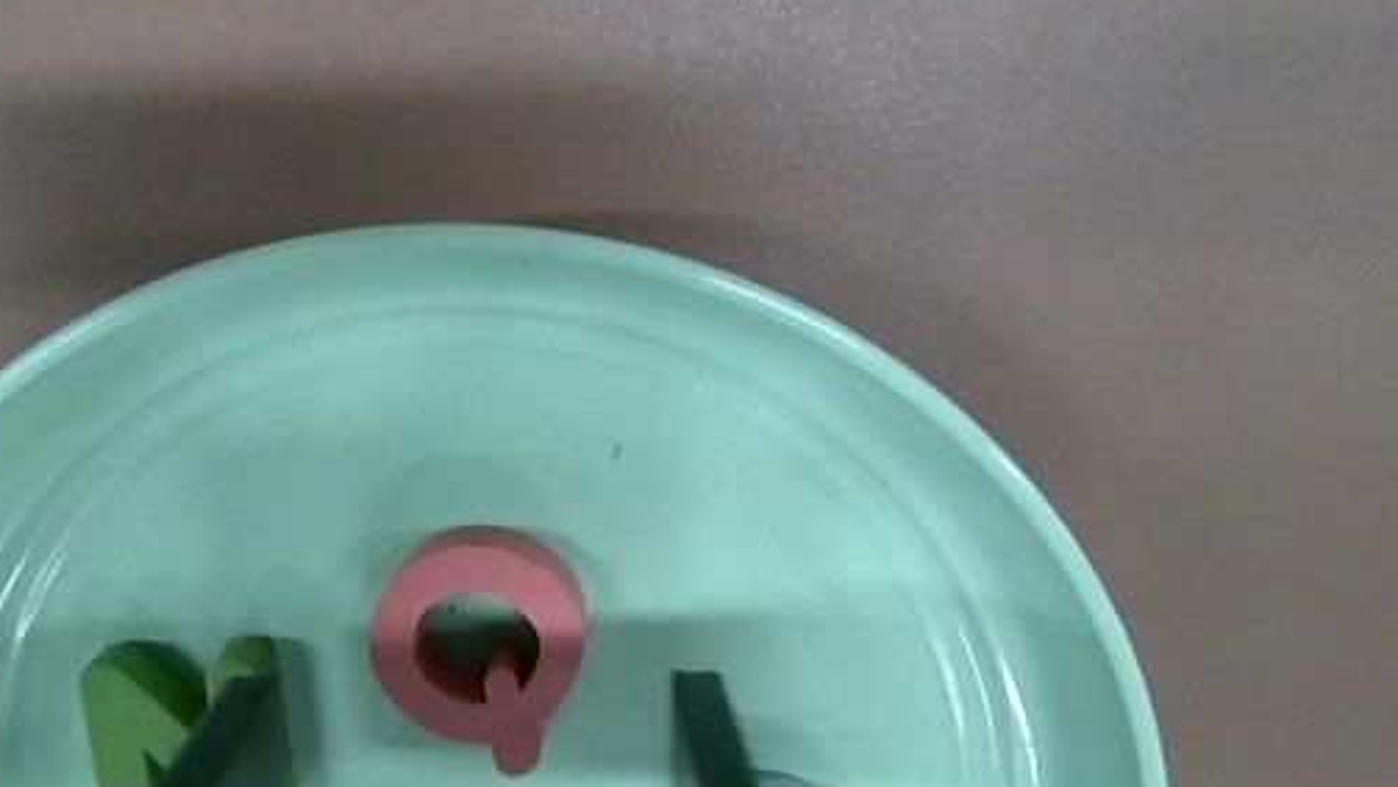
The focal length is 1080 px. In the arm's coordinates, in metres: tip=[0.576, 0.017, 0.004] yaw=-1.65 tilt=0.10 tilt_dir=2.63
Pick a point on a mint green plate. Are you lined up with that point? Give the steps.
Mint green plate: pixel (218, 463)
Where the gripper would land: (471, 721)
Error right in the image ~ -0.038 m
Error up in the image ~ 0.039 m
Image right, in the arm's axes = (cos(yaw), sin(yaw)) = (cos(-1.65), sin(-1.65)) = (-0.079, -0.997)
Image up, in the arm's axes = (-sin(yaw), cos(yaw)) = (0.997, -0.079)
Move = error right * image right + error up * image up = -0.038 * (-0.079, -0.997) + 0.039 * (0.997, -0.079) = (0.042, 0.035) m
New position = tip + move = (0.576, 0.017) + (0.042, 0.035) = (0.618, 0.052) m
Distance to move = sqrt(0.042**2 + 0.035**2) = 0.055 m
Lined up (within 0.02 m)? 0.055 >= 0.02, so no
